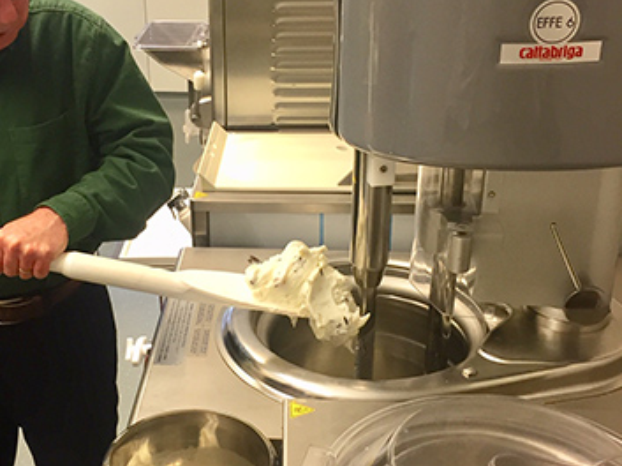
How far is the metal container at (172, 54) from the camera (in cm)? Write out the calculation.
Opposite edges: (134, 46), (208, 46)
Actual span ~ 18.0 cm
Span in the image = 208 - 134 = 74 px
Focal length ~ 830 px
Distance from the camera = focal length * actual span / span in the image = 830 * 18.0 / 74 = 201.9 cm
